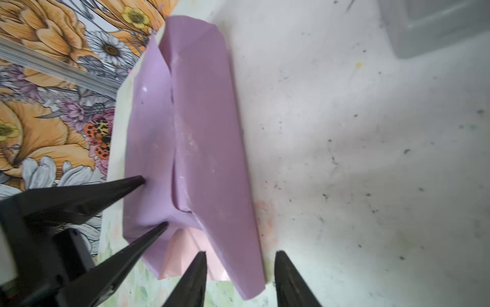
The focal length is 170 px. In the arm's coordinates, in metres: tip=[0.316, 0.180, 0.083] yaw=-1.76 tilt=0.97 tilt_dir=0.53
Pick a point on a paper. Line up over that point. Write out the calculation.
Paper: at (201, 132)
Going straight down, the gripper lands at: (294, 240)
Error right in the picture ≈ -0.050 m
Error up in the picture ≈ 0.084 m
Picture right, in the arm's axes = (cos(yaw), sin(yaw)) = (cos(-1.76), sin(-1.76)) = (-0.188, -0.982)
Picture up, in the arm's axes = (-sin(yaw), cos(yaw)) = (0.982, -0.188)
Move = error right * picture right + error up * picture up = -0.050 * (-0.188, -0.982) + 0.084 * (0.982, -0.188) = (0.092, 0.033) m
New position = tip + move = (0.316, 0.180) + (0.092, 0.033) = (0.408, 0.213) m
Length of the move = sqrt(0.092^2 + 0.033^2) = 0.098 m
Already lined up (within 0.02 m)? 0.098 >= 0.02, so no
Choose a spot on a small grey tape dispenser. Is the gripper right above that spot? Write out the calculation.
Small grey tape dispenser: at (434, 26)
Going straight down, the gripper lands at: (294, 240)
Error right in the picture ≈ 0.094 m
Error up in the picture ≈ 0.114 m
Picture right, in the arm's axes = (cos(yaw), sin(yaw)) = (cos(-1.76), sin(-1.76)) = (-0.188, -0.982)
Picture up, in the arm's axes = (-sin(yaw), cos(yaw)) = (0.982, -0.188)
Move = error right * picture right + error up * picture up = 0.094 * (-0.188, -0.982) + 0.114 * (0.982, -0.188) = (0.094, -0.114) m
New position = tip + move = (0.316, 0.180) + (0.094, -0.114) = (0.410, 0.066) m
Length of the move = sqrt(0.094^2 + (-0.114)^2) = 0.148 m
Lined up (within 0.02 m)? 0.148 >= 0.02, so no
